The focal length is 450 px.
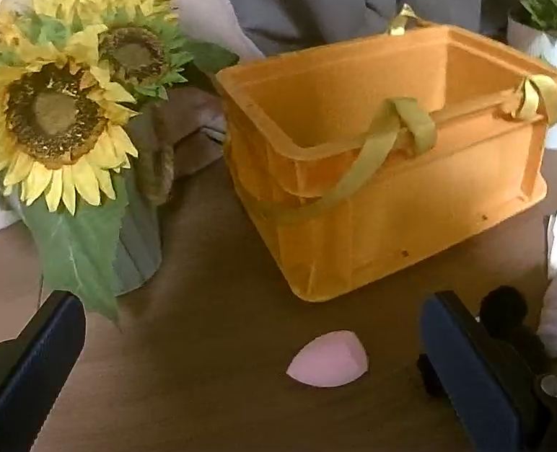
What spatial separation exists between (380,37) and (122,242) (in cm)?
32.8

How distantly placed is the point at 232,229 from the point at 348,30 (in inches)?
10.36

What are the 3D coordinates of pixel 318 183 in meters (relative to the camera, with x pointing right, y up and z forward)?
(0.025, 0.026, 0.276)

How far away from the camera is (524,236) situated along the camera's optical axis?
38.1 cm

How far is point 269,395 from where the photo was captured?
297mm

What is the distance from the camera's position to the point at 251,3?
481 millimetres

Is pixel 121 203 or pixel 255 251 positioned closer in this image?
pixel 121 203

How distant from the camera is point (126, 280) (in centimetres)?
37.3

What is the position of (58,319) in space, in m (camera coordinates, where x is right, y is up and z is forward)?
(-0.051, -0.023, 0.093)

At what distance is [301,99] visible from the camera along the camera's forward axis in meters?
0.428

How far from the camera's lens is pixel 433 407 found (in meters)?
0.272

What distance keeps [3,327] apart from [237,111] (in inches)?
11.67

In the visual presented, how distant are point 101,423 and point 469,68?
0.484m

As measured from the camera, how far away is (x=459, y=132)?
0.304 m

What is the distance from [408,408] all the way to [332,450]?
0.191 feet

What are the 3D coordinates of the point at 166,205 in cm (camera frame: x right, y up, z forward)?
(-12.5, 2.2, 48.7)

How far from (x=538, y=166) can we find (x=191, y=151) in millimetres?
385

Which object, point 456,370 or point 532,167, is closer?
point 456,370

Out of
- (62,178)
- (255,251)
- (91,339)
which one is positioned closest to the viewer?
(62,178)

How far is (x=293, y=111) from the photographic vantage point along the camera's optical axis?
0.431m

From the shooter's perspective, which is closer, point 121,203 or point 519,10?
point 121,203

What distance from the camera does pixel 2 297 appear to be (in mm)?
387

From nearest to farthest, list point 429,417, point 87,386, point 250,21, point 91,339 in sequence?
1. point 429,417
2. point 87,386
3. point 91,339
4. point 250,21
